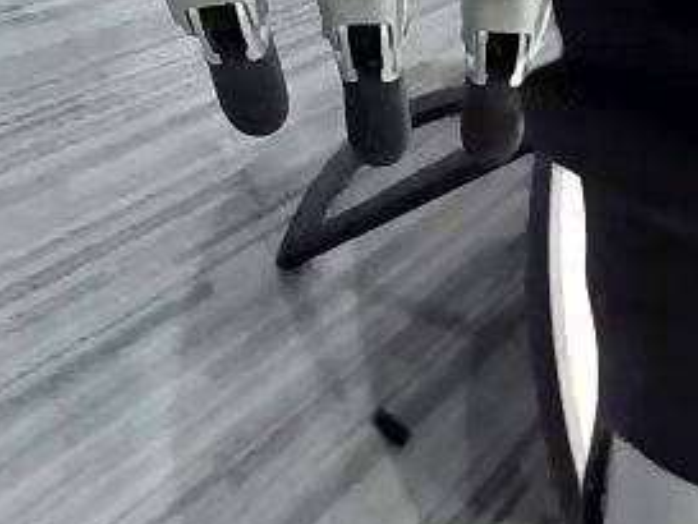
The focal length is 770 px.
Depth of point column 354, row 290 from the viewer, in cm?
79.9 cm
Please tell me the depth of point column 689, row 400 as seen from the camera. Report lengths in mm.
62 mm
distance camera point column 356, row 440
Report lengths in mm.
767 mm
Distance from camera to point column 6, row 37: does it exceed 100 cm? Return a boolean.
False
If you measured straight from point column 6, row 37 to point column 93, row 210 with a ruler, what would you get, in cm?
15.0 cm
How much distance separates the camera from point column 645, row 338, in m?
0.065 m
